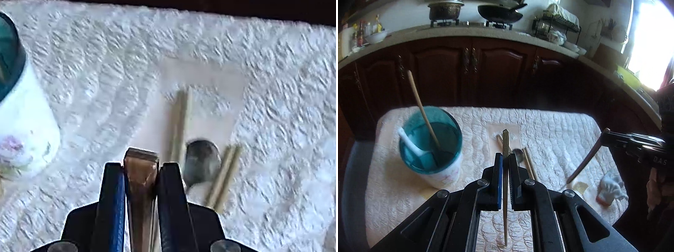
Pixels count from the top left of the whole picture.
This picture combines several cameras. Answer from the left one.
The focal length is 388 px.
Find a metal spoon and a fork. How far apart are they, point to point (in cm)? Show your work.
Metal spoon: at (201, 160), depth ≈ 33.1 cm
Fork: at (141, 216), depth ≈ 11.4 cm
Offset in the image plane ≈ 6.4 cm
Depth offset = 33.1 - 11.4 = 21.7 cm
Distance = √(offset in the image plane² + depth offset²) = √(6.4² + 21.7²) = 22.6 cm
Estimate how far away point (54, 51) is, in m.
0.48
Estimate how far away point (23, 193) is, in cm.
37.4
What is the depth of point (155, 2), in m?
0.97
